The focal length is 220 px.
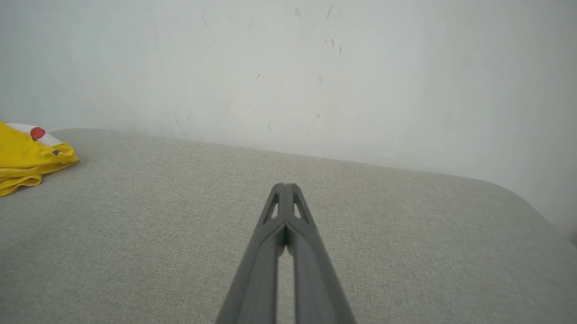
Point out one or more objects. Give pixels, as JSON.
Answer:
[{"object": "garment", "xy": [26, 158]}]

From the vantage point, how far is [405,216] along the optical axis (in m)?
0.324

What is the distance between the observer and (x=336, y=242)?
0.270 meters

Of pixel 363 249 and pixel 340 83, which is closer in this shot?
pixel 363 249

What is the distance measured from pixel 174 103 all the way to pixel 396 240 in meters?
0.608

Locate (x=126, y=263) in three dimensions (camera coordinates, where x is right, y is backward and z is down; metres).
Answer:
(-0.168, -0.227, 0.108)

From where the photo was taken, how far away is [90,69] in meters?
0.584

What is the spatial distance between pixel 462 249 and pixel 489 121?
0.399 m

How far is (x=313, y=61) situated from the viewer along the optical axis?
1.628 feet

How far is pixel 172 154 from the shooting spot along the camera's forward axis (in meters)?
0.423

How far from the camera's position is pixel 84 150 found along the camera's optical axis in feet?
1.363

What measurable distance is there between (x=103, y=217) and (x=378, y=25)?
0.564 metres

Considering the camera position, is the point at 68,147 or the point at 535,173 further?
the point at 535,173

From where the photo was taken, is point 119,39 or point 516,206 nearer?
point 516,206

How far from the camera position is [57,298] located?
0.196 metres

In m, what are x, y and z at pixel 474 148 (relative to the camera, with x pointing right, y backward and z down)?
(0.477, -0.553, -0.030)

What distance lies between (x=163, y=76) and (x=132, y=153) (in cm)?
25.4

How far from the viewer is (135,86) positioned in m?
0.592
